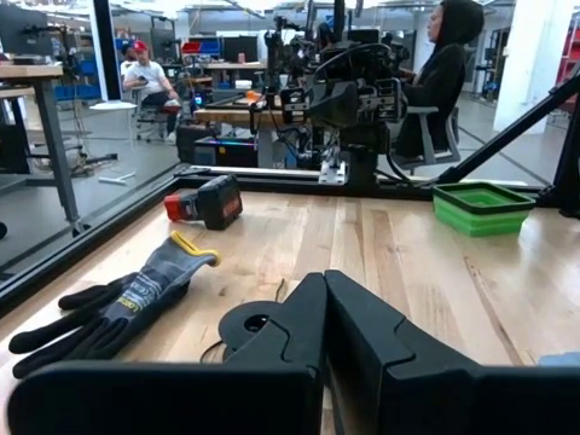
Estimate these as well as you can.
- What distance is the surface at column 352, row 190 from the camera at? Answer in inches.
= 29
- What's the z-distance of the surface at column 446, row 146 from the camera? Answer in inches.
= 96
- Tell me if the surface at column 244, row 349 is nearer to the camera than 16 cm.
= yep
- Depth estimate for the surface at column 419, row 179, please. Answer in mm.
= 773
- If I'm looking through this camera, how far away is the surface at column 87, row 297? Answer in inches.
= 16
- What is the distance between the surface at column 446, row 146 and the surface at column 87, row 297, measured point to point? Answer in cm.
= 240
